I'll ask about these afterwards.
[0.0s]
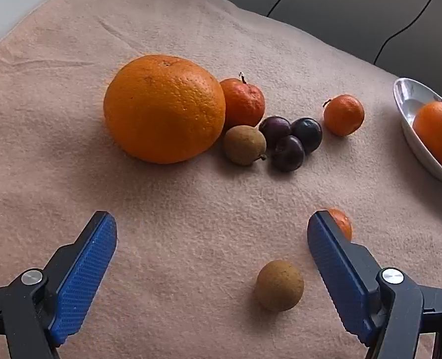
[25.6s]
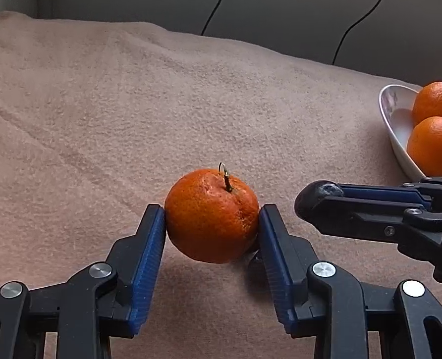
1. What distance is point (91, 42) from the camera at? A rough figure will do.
233 mm
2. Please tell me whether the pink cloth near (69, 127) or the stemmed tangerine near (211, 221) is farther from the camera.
The pink cloth
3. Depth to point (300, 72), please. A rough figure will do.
299 mm
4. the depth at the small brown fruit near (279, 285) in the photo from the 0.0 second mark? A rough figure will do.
139 mm
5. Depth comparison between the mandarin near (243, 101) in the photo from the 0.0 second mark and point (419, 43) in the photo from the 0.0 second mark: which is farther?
Point (419, 43) in the photo from the 0.0 second mark
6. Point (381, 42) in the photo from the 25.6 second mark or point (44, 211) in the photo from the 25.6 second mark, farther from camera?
Point (381, 42) in the photo from the 25.6 second mark
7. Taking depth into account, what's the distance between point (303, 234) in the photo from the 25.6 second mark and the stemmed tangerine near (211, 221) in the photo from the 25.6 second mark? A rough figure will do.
90 mm
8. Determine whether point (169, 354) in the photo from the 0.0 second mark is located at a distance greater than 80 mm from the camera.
Yes
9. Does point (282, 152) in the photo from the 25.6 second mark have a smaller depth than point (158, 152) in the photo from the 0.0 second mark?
No
